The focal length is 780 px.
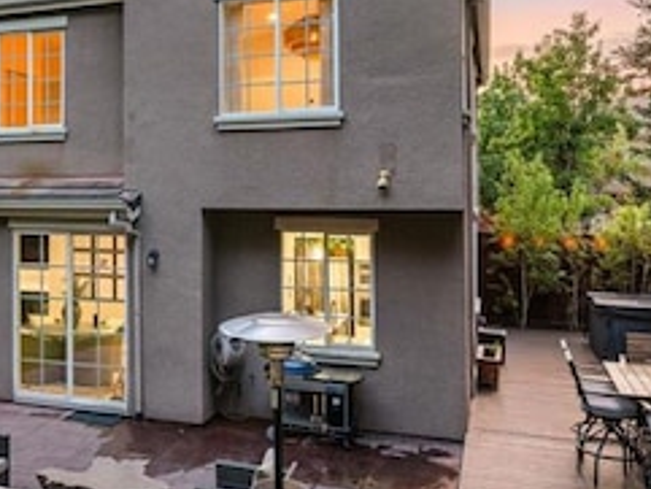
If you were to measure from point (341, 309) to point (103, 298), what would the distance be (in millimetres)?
3854

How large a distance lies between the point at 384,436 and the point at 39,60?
8544mm

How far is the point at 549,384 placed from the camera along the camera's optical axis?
15541 millimetres

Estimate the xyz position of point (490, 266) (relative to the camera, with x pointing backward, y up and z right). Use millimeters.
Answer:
(-23003, -590, 4206)

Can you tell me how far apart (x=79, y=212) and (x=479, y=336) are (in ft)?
28.2

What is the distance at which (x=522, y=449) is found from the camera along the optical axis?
38.0 feet

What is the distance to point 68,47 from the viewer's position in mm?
12919

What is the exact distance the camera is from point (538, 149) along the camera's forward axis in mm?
32436

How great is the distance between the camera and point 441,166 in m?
11.3

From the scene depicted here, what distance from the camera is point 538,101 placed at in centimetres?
3258

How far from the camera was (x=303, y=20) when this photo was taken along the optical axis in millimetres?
11709

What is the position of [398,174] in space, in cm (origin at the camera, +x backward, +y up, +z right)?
(-1140, 98, 90)

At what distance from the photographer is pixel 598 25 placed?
106 feet

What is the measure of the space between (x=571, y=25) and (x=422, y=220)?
899 inches

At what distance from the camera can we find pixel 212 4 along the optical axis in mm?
11774

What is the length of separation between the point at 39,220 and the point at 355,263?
17.0 feet

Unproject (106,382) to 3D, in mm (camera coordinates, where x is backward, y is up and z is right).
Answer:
(-12596, -2321, -3693)

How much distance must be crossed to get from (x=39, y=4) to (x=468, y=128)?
7.48 meters
